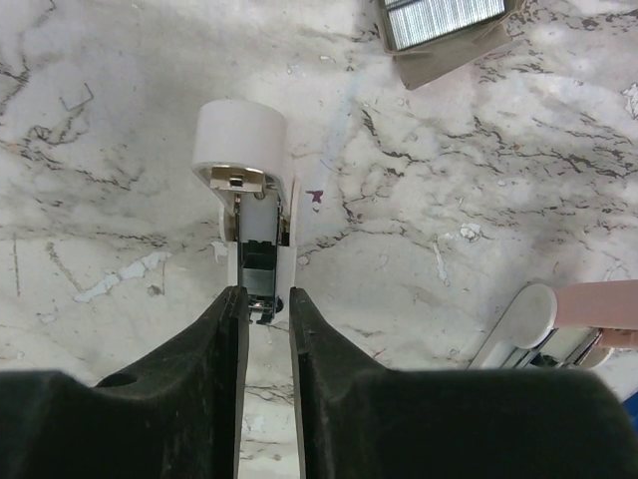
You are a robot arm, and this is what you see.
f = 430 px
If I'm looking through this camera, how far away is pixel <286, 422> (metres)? 0.213 m.
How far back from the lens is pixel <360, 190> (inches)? 6.7 in.
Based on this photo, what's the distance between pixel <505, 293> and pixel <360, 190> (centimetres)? 7.5 cm.
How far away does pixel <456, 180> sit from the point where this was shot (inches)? 6.6 in.
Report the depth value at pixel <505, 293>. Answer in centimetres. 18.4 cm.
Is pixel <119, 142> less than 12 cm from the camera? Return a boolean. False
